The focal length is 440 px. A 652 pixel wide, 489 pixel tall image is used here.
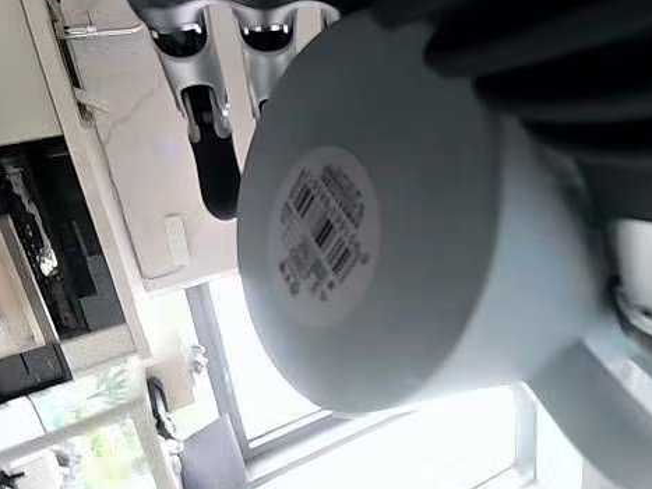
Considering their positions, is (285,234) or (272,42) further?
(272,42)

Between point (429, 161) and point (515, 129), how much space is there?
1.3 cm

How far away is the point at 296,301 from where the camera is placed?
9.1 centimetres

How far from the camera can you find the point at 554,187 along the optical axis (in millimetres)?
65

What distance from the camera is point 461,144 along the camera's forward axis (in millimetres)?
65

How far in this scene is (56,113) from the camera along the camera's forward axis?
1.120 meters

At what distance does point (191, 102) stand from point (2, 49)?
1.238 meters

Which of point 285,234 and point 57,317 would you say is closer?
point 285,234

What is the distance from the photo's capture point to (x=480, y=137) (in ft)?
0.205

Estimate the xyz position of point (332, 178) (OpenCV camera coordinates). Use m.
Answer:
(0.001, -0.013, 0.083)

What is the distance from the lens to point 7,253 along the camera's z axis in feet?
2.951

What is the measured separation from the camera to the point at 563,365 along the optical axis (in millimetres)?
80

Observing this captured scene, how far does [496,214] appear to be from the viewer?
62 millimetres

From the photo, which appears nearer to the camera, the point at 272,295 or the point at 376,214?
the point at 376,214

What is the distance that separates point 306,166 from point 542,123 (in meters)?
0.044

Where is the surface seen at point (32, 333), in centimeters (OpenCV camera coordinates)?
(-62.1, 18.8, 95.3)

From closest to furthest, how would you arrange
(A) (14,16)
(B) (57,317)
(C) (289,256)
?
(C) (289,256)
(A) (14,16)
(B) (57,317)

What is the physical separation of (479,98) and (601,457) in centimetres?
6.5

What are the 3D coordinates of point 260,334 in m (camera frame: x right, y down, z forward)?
(-0.015, 0.021, 0.102)

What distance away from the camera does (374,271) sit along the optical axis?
0.251 ft

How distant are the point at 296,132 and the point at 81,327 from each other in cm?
139.5

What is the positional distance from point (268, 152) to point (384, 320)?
46 mm

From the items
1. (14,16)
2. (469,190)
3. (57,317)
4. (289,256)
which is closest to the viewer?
(469,190)
